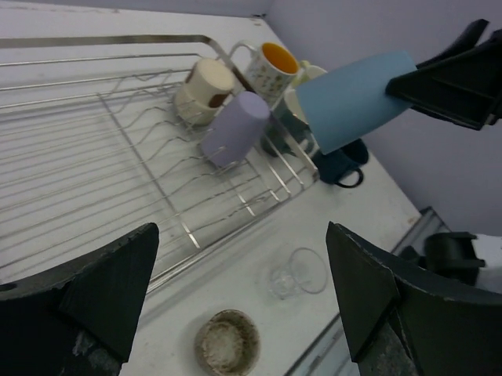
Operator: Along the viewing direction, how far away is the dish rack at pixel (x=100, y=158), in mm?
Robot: 424 mm
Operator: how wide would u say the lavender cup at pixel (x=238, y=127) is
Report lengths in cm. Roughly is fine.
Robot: 7 cm
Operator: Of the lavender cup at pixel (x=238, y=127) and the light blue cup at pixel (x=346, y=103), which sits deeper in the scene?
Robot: the lavender cup
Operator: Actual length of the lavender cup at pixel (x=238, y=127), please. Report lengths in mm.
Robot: 119 mm
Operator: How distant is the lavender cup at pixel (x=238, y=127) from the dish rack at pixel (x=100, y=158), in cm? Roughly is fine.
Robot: 20 cm
